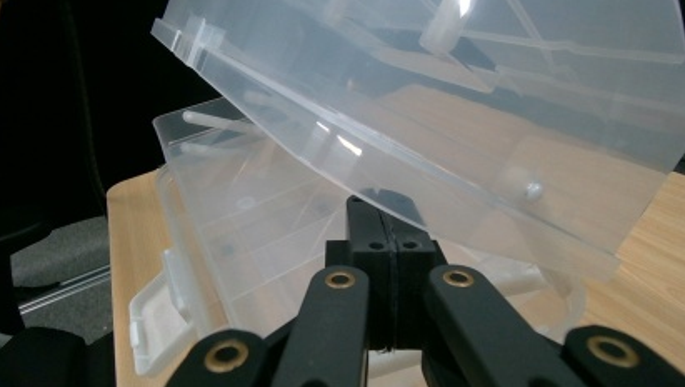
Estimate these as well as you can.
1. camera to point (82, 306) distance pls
124.6 cm.
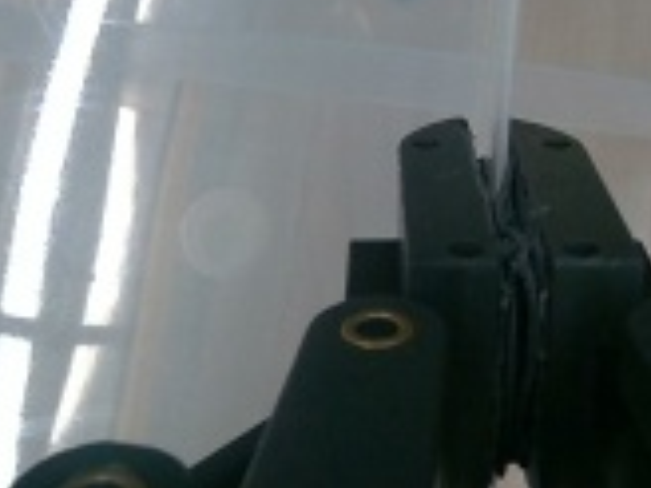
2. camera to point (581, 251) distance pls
8.7 cm.
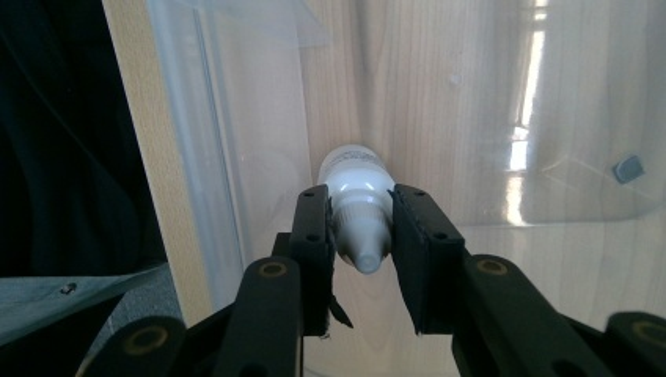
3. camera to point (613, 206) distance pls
16.2 cm.
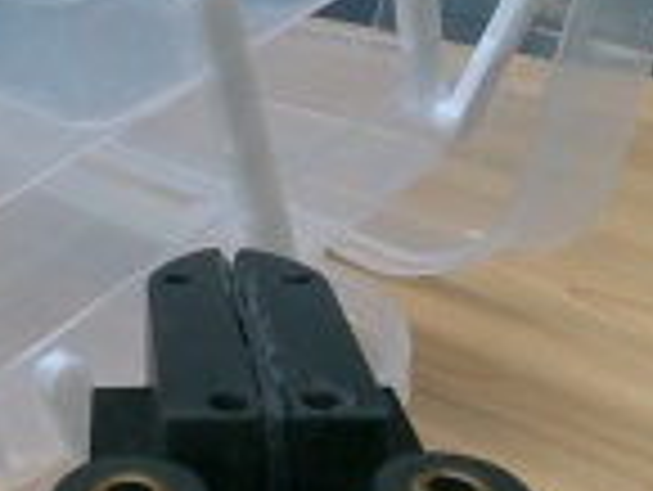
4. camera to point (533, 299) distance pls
42.2 cm.
